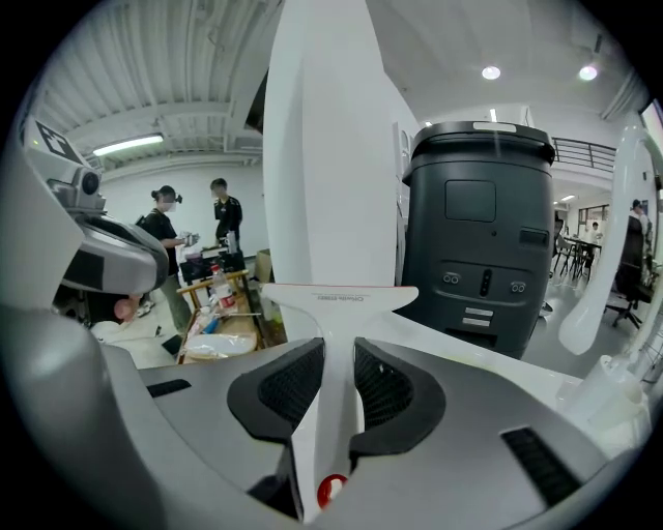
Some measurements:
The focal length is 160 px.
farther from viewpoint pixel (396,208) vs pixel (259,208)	pixel (259,208)
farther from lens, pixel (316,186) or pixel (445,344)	pixel (445,344)
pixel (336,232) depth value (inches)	9.5
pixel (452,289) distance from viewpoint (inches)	17.9
